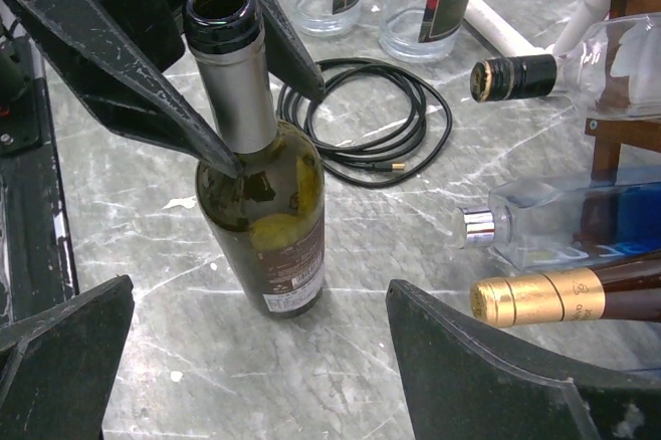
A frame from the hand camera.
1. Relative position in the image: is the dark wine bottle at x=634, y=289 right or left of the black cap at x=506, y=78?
Right.
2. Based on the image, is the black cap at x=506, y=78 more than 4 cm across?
Nope.
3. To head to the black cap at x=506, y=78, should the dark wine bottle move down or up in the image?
Up.
